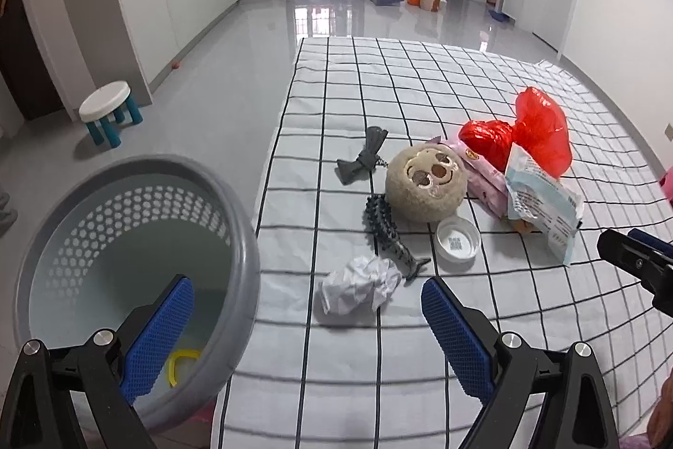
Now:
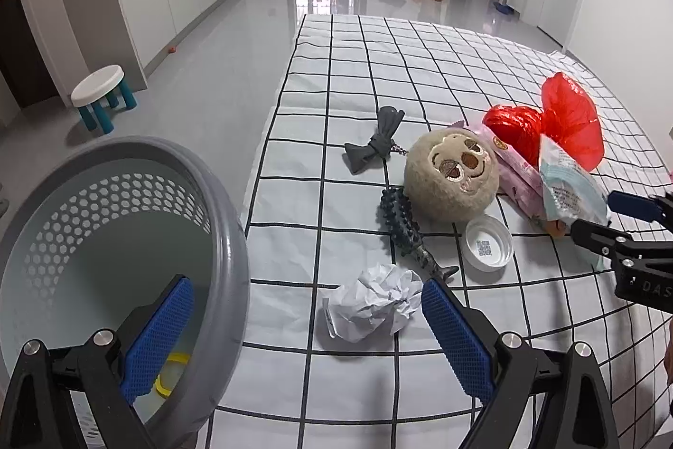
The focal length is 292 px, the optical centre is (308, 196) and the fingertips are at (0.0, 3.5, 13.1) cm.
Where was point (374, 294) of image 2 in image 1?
[357, 276]
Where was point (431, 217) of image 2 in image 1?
[407, 219]
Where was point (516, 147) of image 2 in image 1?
[487, 157]
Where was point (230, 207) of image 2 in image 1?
[244, 213]
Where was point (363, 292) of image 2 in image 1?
[349, 275]
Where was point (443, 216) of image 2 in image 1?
[416, 217]
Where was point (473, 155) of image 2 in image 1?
[442, 166]
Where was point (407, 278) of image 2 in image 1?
[385, 265]
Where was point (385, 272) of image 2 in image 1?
[367, 260]
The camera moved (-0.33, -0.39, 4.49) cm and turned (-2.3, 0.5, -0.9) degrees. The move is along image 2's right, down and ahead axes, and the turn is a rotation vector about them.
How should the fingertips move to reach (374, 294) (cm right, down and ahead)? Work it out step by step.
In image 1: (357, 276)
Lens distortion: too large to triangulate
Depth by eye ≈ 13.3 cm
Right of the camera ≈ 3.2 cm
Down from the camera ≈ 4.7 cm
Offset = (right, down, depth) - fingertips = (3.2, 4.7, 13.3) - (0.0, 3.5, 13.1) = (3.2, 1.2, 0.2) cm
Is that point where the fingertips would close? maybe
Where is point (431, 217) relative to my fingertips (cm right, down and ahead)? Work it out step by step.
In image 1: (407, 219)
Lens distortion: too large to triangulate
Depth by eye ≈ 17.6 cm
Right of the camera ≈ 7.9 cm
Down from the camera ≈ 1.3 cm
Offset = (right, down, depth) - fingertips = (7.9, 1.3, 17.6) - (0.0, 3.5, 13.1) = (7.9, -2.2, 4.5) cm
Is that point where the fingertips would close? no
